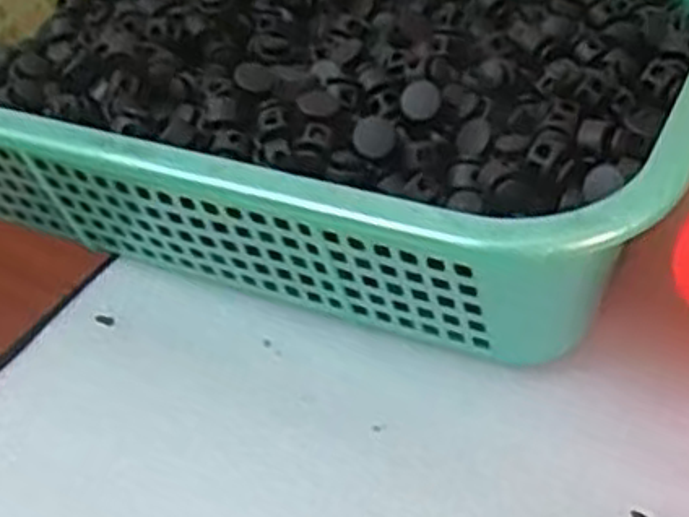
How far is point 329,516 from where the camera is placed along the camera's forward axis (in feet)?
1.24

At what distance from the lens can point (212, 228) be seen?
0.42 metres

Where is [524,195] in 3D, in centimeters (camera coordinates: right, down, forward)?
(6.5, -2.2, 36.5)

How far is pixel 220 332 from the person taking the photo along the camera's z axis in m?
0.45

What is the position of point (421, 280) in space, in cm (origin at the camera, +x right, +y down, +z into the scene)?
(2.9, 0.8, 37.7)

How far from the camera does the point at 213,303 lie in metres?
0.46

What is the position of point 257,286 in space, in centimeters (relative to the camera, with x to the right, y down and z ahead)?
(-3.7, 1.3, 45.0)

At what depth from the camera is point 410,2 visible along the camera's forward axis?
0.58 meters

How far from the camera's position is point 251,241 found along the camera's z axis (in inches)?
16.41

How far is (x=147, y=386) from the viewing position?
0.43 meters

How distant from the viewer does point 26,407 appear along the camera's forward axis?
426 millimetres

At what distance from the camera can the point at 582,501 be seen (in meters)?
0.37
